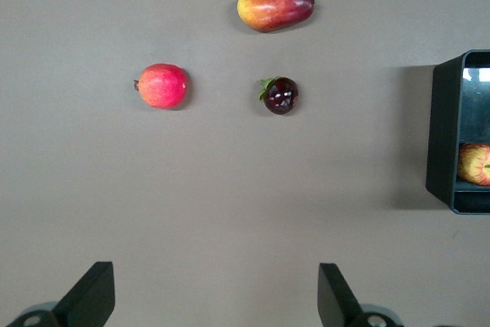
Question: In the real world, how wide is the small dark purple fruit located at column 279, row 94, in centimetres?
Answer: 6.4 centimetres

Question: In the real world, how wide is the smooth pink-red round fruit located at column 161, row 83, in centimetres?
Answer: 8.4 centimetres

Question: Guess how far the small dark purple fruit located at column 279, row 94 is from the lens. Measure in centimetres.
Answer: 56.1 centimetres

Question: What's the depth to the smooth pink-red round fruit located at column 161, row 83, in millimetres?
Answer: 555 millimetres

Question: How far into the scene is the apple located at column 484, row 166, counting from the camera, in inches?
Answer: 21.2 inches

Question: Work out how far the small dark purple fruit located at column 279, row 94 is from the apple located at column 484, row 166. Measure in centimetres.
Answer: 33.9 centimetres

